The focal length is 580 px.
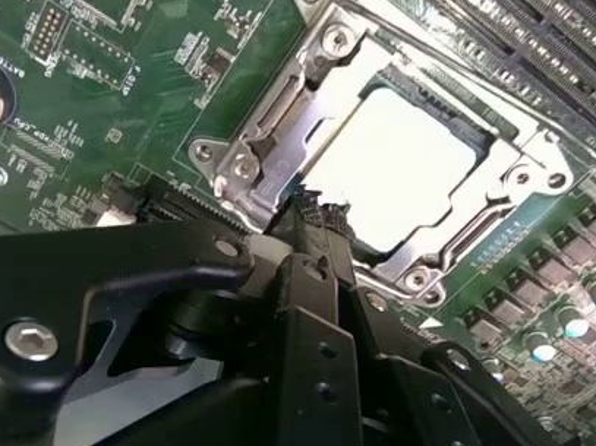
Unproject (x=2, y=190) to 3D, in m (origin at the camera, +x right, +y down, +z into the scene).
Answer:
(-0.098, -0.011, 0.188)

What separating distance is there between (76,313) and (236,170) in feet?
0.344

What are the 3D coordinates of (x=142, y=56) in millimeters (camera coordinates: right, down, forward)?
(-44, -47, 166)

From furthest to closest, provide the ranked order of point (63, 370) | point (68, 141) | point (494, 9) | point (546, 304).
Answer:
1. point (546, 304)
2. point (68, 141)
3. point (494, 9)
4. point (63, 370)

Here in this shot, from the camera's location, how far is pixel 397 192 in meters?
0.178

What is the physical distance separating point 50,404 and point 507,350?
18.8cm

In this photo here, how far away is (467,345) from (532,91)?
3.76 inches

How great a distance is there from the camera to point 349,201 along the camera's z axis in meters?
0.180

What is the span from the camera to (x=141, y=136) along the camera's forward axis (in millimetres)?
178

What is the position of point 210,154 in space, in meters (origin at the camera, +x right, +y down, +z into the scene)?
(-0.027, -0.021, 0.181)

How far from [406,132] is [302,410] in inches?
4.31

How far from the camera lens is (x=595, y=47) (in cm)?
16.3

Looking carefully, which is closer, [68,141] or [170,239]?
[170,239]

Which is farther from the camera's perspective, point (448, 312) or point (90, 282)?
point (448, 312)

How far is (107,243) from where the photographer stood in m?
0.093

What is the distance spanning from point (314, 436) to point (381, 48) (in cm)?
11.6

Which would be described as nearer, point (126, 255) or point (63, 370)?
point (63, 370)

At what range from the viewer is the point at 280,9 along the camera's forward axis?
0.160 meters

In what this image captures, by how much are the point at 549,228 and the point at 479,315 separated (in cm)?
3.8

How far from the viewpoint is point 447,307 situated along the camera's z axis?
0.209 meters

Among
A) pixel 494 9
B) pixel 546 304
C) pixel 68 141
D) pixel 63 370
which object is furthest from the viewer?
pixel 546 304

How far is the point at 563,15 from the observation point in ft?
0.517

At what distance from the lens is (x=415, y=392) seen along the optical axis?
0.302 feet
